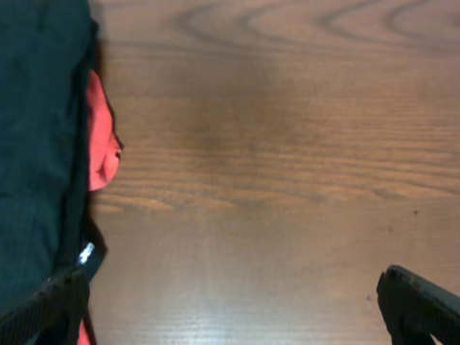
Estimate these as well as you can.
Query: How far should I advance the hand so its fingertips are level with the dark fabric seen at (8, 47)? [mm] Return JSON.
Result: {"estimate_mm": 276}
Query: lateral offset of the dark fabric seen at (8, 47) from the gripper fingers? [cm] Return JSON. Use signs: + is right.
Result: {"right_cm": -23.8}
